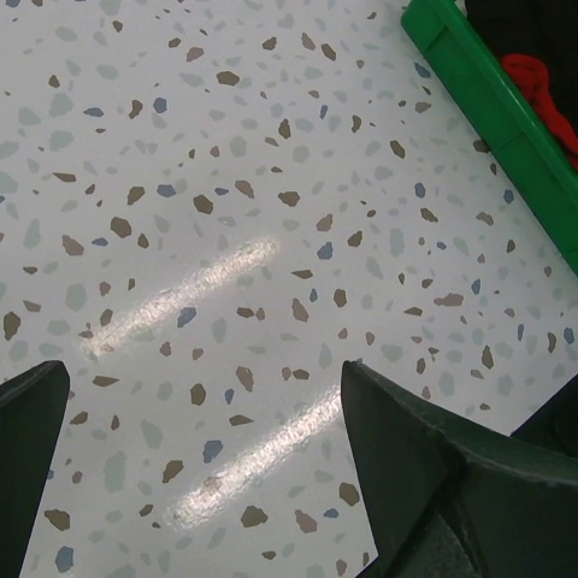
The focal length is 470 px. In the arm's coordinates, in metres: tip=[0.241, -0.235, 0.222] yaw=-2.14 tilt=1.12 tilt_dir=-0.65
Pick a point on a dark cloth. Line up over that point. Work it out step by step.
Dark cloth: at (561, 33)
Where the gripper would land: (162, 400)
Gap right in the picture ≈ 0.305 m
Gap up in the picture ≈ 0.290 m
Picture right, in the arm's axes = (cos(yaw), sin(yaw)) = (cos(-2.14), sin(-2.14)) = (-0.539, -0.842)
Picture up, in the arm's axes = (-sin(yaw), cos(yaw)) = (0.842, -0.539)
Move = gap right * picture right + gap up * picture up = 0.305 * (-0.539, -0.842) + 0.290 * (0.842, -0.539) = (0.080, -0.413) m
Target = tip + move = (0.241, -0.235) + (0.080, -0.413) = (0.321, -0.648) m
Distance to move = sqrt(0.080^2 + (-0.413)^2) = 0.421 m
Lined up before the move (within 0.02 m)? 0.421 >= 0.02, so no
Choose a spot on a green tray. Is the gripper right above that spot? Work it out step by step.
Green tray: at (553, 189)
Where the gripper would land: (162, 400)
Gap right in the picture ≈ 0.350 m
Gap up in the picture ≈ 0.192 m
Picture right, in the arm's axes = (cos(yaw), sin(yaw)) = (cos(-2.14), sin(-2.14)) = (-0.539, -0.842)
Picture up, in the arm's axes = (-sin(yaw), cos(yaw)) = (0.842, -0.539)
Move = gap right * picture right + gap up * picture up = 0.350 * (-0.539, -0.842) + 0.192 * (0.842, -0.539) = (-0.027, -0.398) m
Target = tip + move = (0.241, -0.235) + (-0.027, -0.398) = (0.214, -0.633) m
Distance to move = sqrt((-0.027)^2 + (-0.398)^2) = 0.399 m
Lined up (within 0.02 m)? 0.399 >= 0.02, so no
